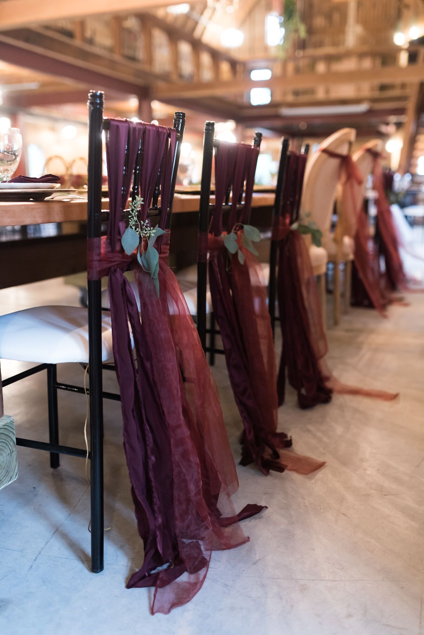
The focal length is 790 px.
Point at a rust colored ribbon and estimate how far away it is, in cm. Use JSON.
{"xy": [164, 393], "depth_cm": 171.3}
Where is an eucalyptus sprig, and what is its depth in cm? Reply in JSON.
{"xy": [138, 239], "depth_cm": 168.3}
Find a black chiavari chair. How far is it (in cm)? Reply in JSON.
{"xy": [204, 230], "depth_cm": 209.6}
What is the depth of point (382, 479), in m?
2.118
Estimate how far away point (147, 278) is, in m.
1.740
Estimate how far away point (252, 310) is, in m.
2.237
